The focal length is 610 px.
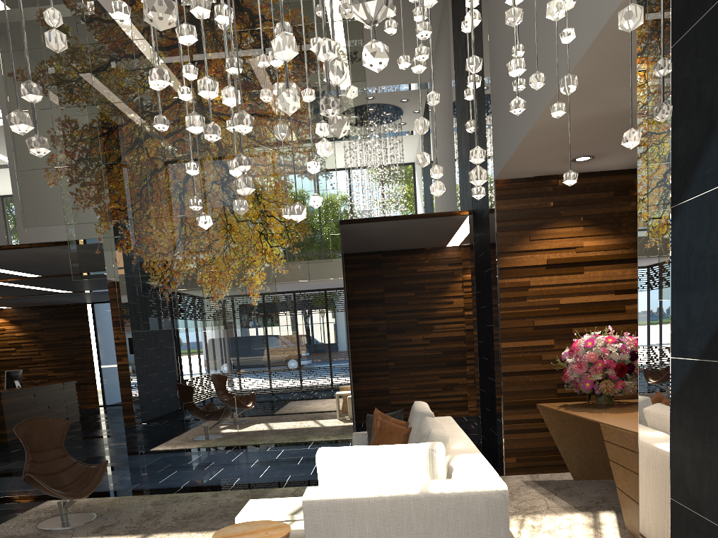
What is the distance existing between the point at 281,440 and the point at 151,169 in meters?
3.27

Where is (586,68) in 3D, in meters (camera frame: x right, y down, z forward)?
(1.21, -1.04, 3.61)

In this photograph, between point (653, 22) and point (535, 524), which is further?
point (535, 524)

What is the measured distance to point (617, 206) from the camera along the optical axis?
19.4 ft

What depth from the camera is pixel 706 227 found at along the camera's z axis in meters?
2.13

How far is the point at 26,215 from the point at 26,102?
3.61 feet

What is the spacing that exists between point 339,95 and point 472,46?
6.25 metres

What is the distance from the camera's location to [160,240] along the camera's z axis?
256 inches

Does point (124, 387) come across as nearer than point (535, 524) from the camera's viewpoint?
No

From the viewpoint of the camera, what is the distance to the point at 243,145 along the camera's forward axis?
6.56 metres

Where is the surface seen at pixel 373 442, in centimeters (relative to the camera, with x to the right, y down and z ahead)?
(11, 137, 476)

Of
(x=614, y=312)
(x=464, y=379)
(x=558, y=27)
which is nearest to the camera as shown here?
(x=558, y=27)

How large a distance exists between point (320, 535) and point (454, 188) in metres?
5.19

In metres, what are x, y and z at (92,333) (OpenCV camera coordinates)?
(-7.14, 1.70, 16.40)

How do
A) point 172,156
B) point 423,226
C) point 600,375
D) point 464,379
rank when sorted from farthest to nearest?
point 464,379 > point 423,226 > point 172,156 > point 600,375

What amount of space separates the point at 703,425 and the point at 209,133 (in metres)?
1.84

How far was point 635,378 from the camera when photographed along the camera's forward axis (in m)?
4.87

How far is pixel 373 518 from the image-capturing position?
9.32ft

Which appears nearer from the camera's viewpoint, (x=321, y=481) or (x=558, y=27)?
(x=321, y=481)

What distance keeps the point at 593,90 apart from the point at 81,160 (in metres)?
4.97

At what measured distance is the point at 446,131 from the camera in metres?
7.44

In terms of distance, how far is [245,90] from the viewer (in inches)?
260

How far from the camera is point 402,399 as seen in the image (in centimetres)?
1001
